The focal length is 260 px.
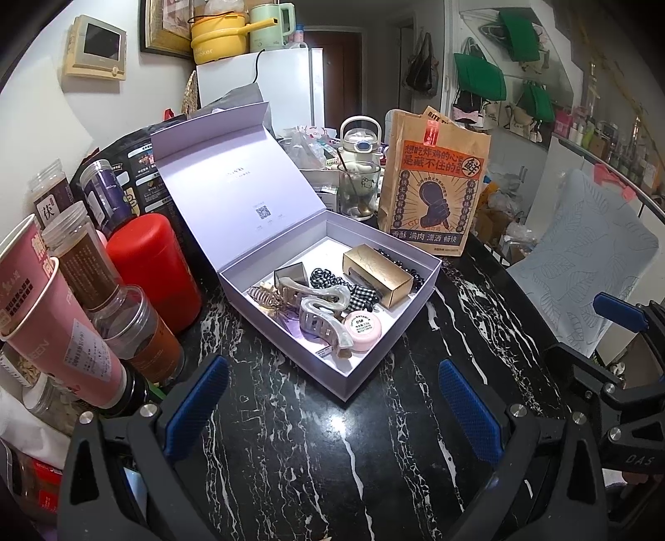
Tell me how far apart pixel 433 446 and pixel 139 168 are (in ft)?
1.812

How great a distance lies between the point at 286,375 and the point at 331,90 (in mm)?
3991

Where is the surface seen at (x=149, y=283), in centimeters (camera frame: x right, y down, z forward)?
(-21.7, 0.2, 24.9)

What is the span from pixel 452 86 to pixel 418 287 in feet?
6.280

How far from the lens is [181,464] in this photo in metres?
0.188

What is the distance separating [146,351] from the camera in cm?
21.9

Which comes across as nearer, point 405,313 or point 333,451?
point 333,451

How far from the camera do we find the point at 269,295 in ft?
0.999

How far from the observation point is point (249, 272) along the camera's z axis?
363 mm

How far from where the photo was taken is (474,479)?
0.573 feet

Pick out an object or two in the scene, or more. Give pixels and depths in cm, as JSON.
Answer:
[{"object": "gold carton", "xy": [376, 275], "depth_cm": 34.1}, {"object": "lilac box", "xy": [352, 380], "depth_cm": 23.7}, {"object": "black marble table", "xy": [316, 458], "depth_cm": 21.0}, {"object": "red canister", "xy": [154, 266], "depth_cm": 24.7}, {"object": "checked scrunchie", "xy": [328, 277], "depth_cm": 35.8}, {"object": "round pink tin", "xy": [365, 327], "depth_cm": 29.7}]

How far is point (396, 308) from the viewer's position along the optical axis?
0.346 metres

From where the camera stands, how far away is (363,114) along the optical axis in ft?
10.501

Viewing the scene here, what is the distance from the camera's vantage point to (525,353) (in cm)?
27.9

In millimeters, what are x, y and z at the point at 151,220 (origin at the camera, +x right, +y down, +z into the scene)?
(-226, -77, 257)

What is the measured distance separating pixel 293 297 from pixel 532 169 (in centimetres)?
228.7

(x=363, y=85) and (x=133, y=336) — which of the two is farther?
(x=363, y=85)

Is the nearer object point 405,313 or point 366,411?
point 366,411
